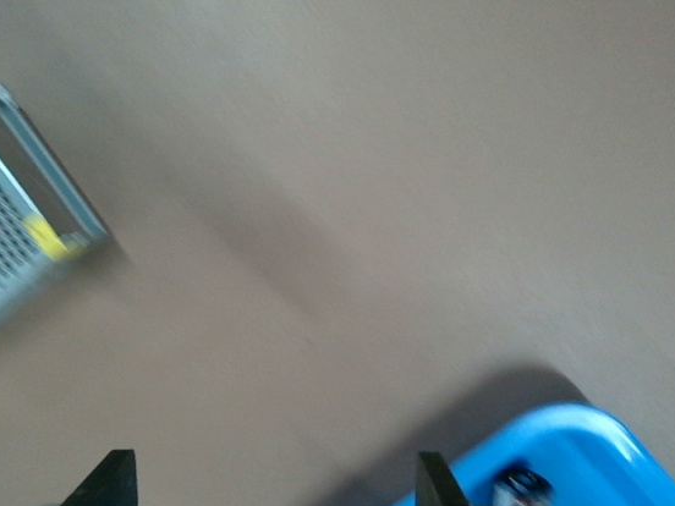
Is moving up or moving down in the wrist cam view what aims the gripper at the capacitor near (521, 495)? Down, toward the capacitor near (521, 495).
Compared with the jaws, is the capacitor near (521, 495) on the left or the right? Pretty sure it's right.
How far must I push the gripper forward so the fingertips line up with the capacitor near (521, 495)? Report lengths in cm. The capacitor near (521, 495): 7.6 cm.
